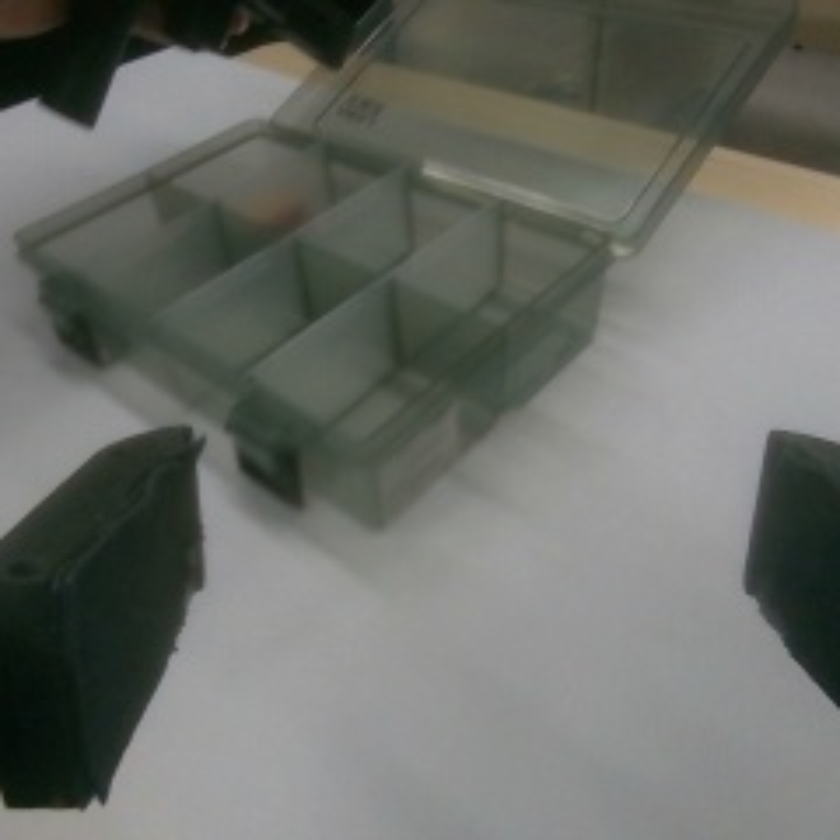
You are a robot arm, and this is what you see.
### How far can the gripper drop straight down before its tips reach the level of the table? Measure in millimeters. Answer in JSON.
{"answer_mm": 102}

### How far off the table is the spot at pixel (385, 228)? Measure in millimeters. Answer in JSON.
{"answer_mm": 24}

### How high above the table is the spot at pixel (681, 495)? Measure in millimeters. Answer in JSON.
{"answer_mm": 0}

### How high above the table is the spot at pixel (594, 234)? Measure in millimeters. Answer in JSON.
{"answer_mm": 46}

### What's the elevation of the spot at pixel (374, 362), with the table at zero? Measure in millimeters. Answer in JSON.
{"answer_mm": 17}

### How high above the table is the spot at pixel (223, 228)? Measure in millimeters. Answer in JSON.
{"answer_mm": 31}

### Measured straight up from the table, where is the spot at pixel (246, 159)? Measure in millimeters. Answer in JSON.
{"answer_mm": 29}

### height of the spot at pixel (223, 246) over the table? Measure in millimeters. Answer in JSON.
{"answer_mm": 24}

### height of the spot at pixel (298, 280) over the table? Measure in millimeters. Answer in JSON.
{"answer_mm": 26}

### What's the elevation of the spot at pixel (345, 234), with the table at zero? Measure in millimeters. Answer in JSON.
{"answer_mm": 32}

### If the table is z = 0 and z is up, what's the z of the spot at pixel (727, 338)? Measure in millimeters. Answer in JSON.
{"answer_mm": 0}

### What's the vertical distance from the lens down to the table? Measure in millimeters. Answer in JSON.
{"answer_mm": 185}

